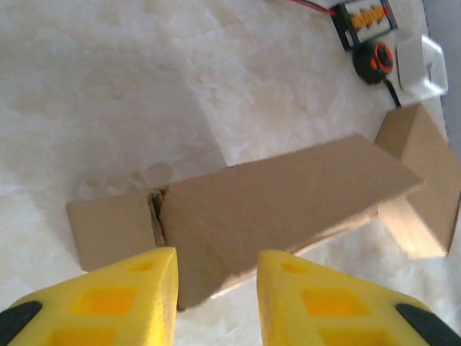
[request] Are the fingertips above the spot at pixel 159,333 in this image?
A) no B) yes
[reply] B) yes
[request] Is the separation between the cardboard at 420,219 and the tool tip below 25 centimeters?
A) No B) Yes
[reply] A) No
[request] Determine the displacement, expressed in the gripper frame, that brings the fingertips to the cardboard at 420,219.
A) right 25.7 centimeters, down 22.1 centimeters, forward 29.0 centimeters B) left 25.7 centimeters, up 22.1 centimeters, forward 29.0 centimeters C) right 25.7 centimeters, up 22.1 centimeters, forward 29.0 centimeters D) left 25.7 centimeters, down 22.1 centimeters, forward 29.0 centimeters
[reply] A) right 25.7 centimeters, down 22.1 centimeters, forward 29.0 centimeters
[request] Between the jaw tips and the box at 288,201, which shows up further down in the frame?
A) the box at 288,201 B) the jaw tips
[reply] B) the jaw tips
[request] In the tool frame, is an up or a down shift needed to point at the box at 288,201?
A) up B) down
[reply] B) down
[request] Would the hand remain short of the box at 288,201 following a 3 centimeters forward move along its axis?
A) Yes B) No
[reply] A) Yes
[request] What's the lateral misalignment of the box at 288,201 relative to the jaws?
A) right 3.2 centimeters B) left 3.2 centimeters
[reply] A) right 3.2 centimeters
